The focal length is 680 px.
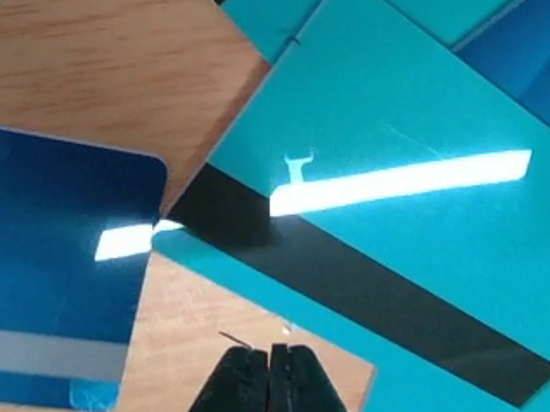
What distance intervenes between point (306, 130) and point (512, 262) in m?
0.048

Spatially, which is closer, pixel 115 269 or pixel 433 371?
pixel 115 269

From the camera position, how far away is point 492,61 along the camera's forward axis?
10.5 cm

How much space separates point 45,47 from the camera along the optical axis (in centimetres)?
9.6

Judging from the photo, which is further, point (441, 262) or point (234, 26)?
point (441, 262)

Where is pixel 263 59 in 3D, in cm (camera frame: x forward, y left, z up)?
(10.2, 0.2, 2.2)

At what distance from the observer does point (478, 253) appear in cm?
12.3

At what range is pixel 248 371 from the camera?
3.41 inches

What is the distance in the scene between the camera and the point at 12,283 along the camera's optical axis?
11.4cm

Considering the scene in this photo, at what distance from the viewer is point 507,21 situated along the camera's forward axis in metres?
0.102

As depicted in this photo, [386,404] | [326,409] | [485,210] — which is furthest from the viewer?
[386,404]

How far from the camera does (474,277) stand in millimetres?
126

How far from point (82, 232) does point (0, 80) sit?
2.8cm

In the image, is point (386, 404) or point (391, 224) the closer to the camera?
point (391, 224)

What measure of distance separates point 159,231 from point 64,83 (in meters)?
0.029

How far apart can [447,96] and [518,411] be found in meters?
0.075

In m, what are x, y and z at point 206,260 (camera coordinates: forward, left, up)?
(0.117, 0.012, -0.009)

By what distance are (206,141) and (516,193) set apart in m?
0.054

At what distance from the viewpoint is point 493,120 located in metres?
0.110

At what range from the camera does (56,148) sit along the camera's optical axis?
10.4cm

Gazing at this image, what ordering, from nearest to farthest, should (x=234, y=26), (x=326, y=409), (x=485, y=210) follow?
(x=326, y=409), (x=234, y=26), (x=485, y=210)

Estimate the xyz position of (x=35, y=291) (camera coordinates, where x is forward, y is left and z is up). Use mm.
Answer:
(116, 41, -14)

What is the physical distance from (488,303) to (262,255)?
45mm
